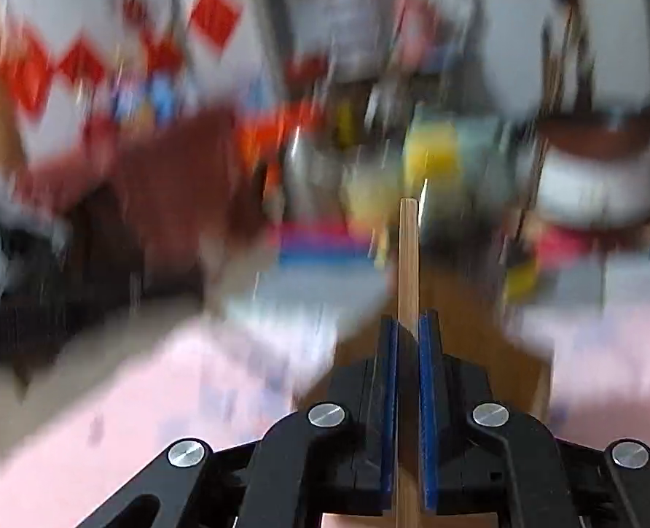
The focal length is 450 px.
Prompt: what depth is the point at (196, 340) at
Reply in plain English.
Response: The estimated depth of the point at (196, 340) from the camera is 0.6 m.

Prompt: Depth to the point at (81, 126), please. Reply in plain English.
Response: Relative to the camera, the point at (81, 126) sits at a depth of 1.5 m.

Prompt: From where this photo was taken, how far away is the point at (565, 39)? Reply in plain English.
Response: Looking through the camera, the point at (565, 39) is about 1.7 m away.

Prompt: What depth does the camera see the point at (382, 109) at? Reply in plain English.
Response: The point at (382, 109) sits 1.9 m from the camera.

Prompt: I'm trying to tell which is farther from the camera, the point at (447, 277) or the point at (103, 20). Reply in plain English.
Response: Comparing the point at (103, 20) and the point at (447, 277), the more distant object is the point at (103, 20).

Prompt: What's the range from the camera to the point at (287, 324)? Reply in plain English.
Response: The photo places the point at (287, 324) at a depth of 0.6 m.

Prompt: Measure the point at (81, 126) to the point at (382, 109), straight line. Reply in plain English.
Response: The segment joining the point at (81, 126) and the point at (382, 109) has a length of 1.3 m.

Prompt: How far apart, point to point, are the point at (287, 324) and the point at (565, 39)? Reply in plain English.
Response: distance from the point at (287, 324) to the point at (565, 39) is roughly 2.0 m

